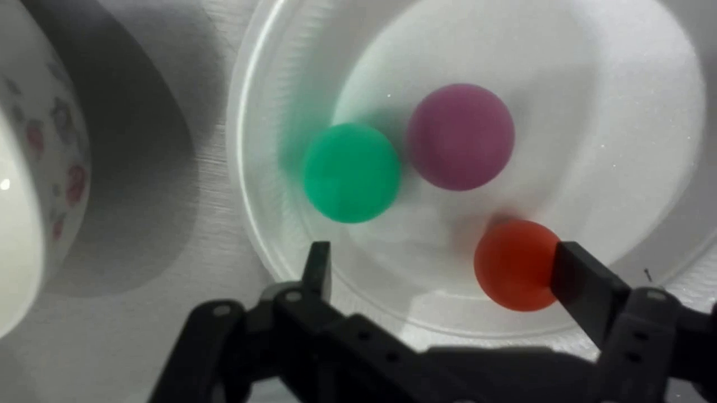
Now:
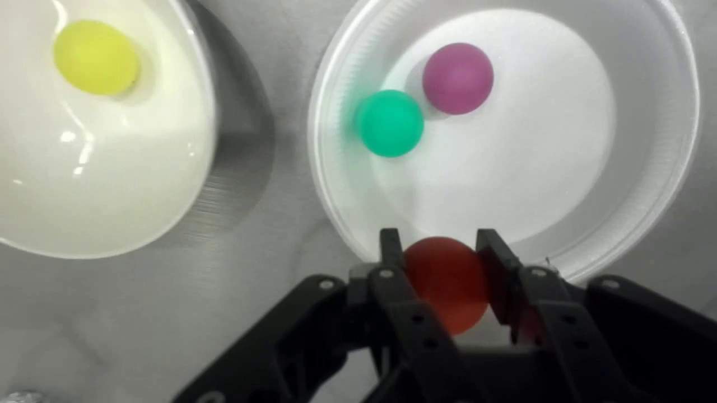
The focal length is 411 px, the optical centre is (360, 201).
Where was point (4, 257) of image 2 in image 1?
out of view
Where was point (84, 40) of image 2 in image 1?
out of view
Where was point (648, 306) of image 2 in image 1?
on the gripper
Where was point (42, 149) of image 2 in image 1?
out of view
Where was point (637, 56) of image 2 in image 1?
out of view
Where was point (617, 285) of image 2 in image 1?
on the gripper
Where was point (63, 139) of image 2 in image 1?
out of view
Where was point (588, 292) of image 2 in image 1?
on the gripper
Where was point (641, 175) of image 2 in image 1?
out of view
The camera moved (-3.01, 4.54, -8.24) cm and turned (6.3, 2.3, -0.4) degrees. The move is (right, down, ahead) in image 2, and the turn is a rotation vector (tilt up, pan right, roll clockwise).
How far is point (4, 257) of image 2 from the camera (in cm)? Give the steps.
Match in image 1: out of view, so can't triangulate
Estimated depth ~ 32.3 cm
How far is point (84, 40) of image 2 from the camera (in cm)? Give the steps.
Match in image 1: out of view, so can't triangulate
Estimated depth ~ 22.4 cm
